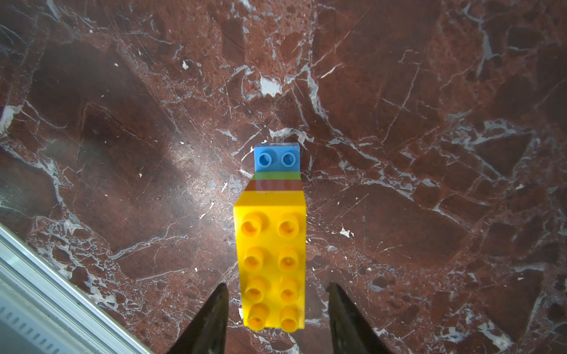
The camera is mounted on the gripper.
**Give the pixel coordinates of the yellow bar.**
272,254

